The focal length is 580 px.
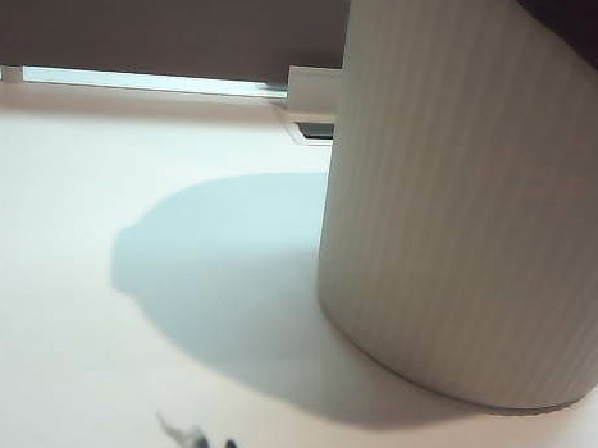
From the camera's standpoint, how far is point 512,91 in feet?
0.765

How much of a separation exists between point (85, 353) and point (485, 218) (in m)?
0.216

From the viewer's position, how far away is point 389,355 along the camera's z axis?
32.3cm

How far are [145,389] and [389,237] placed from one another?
14.7cm

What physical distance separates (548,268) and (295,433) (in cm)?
14.2

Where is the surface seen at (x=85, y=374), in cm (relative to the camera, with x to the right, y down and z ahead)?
(-11.1, 7.8, 29.7)

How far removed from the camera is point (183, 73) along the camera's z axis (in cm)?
69.7

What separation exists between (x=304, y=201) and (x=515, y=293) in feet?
0.839

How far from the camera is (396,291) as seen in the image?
0.988 ft

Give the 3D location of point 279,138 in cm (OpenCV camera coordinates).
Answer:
(-2.1, -9.2, 62.8)

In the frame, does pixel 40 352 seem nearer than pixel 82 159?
Yes

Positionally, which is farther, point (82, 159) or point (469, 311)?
point (82, 159)

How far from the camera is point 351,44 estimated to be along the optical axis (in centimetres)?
29.3

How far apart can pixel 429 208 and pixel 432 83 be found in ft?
0.182

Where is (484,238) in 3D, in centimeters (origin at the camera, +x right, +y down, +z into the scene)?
(8.3, 0.7, 26.7)

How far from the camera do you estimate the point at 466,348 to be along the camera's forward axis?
0.295 metres

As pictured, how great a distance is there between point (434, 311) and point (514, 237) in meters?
0.052

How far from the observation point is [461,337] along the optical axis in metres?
0.291

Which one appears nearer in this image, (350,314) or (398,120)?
(398,120)

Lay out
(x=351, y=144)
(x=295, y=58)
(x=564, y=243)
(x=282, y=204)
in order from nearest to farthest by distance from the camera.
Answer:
1. (x=564, y=243)
2. (x=351, y=144)
3. (x=282, y=204)
4. (x=295, y=58)

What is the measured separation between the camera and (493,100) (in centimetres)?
23.8

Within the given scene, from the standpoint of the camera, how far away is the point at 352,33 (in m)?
0.290

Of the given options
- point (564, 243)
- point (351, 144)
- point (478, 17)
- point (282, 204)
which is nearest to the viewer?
point (478, 17)
